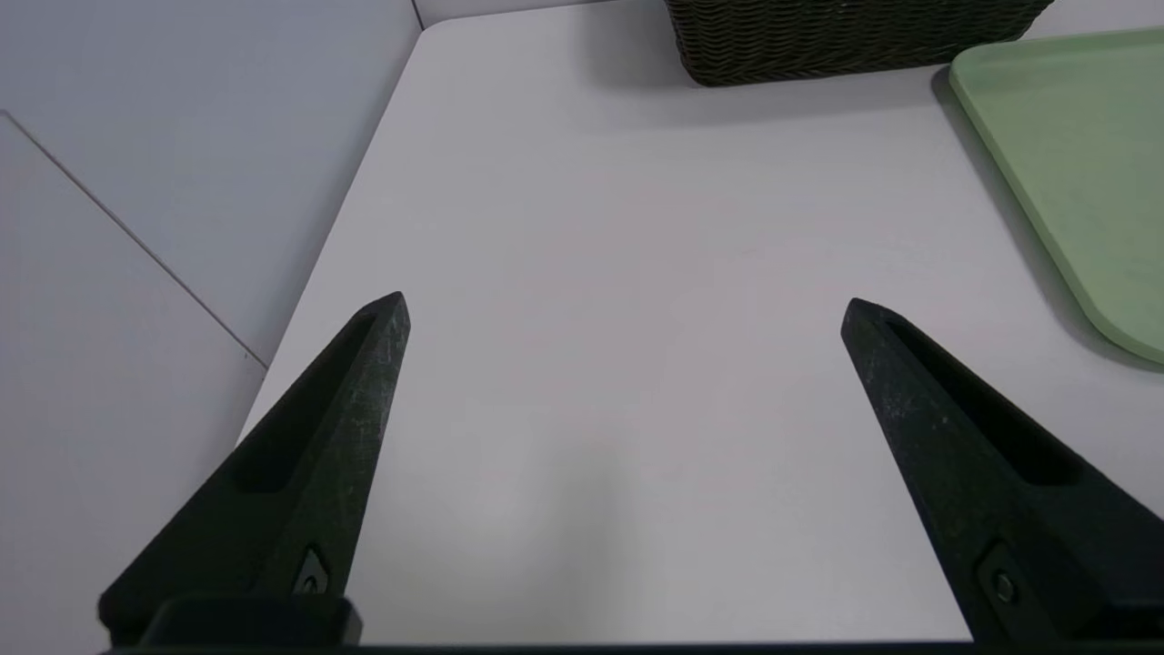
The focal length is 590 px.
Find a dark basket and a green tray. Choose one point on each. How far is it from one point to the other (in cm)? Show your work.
Dark basket: pixel (749, 39), depth ≈ 39.7 cm
Green tray: pixel (1060, 96), depth ≈ 37.3 cm
Offset across the image ≈ 20.0 cm
Depth offset = 39.7 - 37.3 = 2.4 cm
Straight-line distance = sqrt(offset across the image^2 + depth offset^2) = sqrt(20.0^2 + 2.4^2) = 20.1 cm
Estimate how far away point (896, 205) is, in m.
0.342
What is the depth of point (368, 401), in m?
0.098
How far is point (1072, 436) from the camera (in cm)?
24.7
